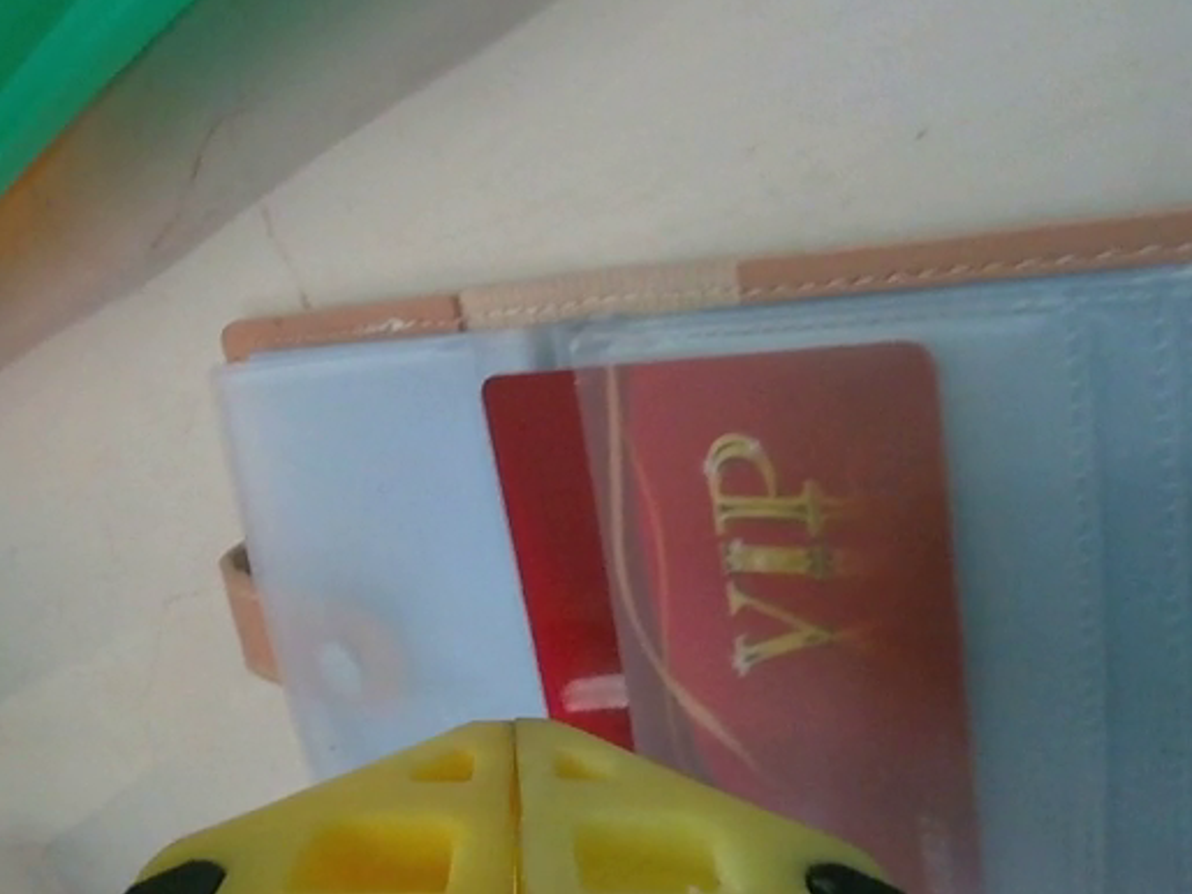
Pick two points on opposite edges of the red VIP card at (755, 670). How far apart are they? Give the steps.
Physical span ≈ 4.2 cm
Edge pixels: (628, 682), (960, 651)
Span in pixels = √((960 − 628)² + (682 − 651)²) = 333 px
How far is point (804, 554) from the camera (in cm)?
10.3
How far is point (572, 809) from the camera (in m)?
0.071
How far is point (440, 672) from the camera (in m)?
0.160
